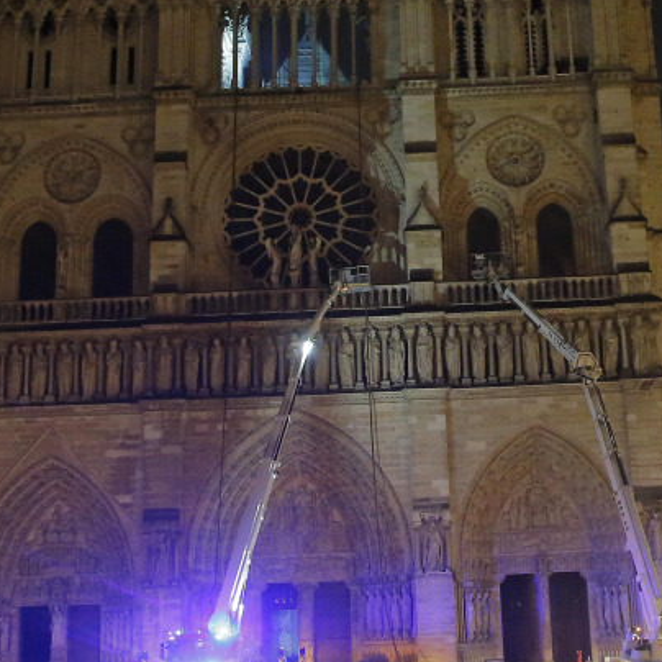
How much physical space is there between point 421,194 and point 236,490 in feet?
27.9

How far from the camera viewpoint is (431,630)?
31212 mm

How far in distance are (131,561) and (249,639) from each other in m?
3.43

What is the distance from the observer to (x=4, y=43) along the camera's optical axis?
3634 cm

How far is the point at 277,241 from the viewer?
35.1 meters

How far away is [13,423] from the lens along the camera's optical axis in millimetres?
33557

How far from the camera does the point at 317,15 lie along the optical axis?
3576cm

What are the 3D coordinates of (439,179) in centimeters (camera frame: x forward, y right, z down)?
(3428, 278, -386)

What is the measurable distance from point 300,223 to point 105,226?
17.1 ft

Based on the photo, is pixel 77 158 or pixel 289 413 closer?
pixel 289 413

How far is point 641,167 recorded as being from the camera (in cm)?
3470

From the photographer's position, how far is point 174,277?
33.4 meters

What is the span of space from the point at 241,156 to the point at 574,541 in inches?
507

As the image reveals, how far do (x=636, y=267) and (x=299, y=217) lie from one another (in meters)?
8.76

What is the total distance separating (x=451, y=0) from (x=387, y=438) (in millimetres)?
11857

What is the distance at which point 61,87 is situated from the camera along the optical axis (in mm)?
35925

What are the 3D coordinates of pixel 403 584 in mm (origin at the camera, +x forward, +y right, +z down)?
(31916, 1704, 5820)

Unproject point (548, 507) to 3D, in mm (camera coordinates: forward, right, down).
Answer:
(32728, 5214, 4206)

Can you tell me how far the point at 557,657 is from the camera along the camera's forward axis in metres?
32.5
